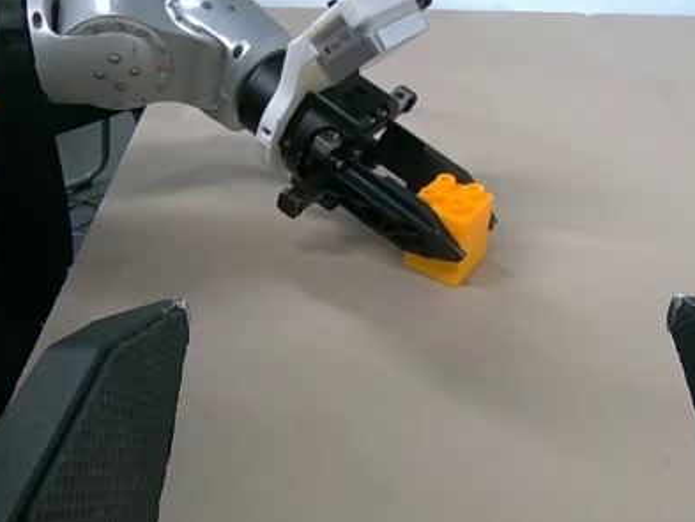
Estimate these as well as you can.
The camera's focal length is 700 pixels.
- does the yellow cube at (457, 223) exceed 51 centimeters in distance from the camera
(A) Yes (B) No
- B
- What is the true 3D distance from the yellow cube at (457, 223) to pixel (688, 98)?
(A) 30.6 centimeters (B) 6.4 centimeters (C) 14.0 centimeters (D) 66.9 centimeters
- A
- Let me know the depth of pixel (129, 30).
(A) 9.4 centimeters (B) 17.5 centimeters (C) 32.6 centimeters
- C
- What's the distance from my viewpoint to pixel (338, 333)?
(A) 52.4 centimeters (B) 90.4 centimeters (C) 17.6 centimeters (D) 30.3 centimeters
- D
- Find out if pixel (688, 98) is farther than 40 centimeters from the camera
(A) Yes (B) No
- A
